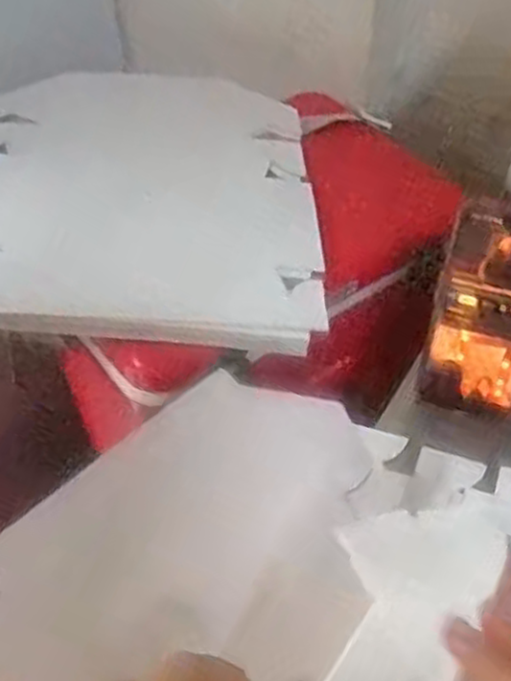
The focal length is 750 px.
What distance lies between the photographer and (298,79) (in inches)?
33.01

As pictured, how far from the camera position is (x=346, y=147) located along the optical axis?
2.554 ft

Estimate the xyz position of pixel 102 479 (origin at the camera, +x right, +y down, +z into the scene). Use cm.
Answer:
(-7.7, 7.2, 38.1)

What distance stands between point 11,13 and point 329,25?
0.402 meters

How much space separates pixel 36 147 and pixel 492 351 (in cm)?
41.9

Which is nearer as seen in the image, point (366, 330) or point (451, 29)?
point (366, 330)

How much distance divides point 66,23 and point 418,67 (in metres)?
0.456

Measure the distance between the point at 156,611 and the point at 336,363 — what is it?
1.222 feet

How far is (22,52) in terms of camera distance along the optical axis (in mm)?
1005

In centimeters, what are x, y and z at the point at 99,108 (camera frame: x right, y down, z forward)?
(-13.8, -20.1, 73.5)

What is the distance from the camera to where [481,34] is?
813 millimetres

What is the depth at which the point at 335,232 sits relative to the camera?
2.243 ft

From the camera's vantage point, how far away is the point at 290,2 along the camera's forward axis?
810 mm

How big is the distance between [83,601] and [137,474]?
2.78 inches

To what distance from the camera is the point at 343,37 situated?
80.4 centimetres

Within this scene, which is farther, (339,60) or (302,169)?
(339,60)

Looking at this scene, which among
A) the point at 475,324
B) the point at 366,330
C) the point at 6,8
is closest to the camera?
the point at 475,324

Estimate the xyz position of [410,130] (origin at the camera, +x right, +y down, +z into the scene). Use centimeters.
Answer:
(17.2, -22.3, 86.2)

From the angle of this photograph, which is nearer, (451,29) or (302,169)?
(302,169)

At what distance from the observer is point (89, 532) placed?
14.51 inches

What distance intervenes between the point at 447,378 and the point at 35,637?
349 millimetres

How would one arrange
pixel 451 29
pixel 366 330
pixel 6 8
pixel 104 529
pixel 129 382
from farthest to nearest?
pixel 6 8
pixel 451 29
pixel 366 330
pixel 129 382
pixel 104 529

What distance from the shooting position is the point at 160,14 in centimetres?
87.6
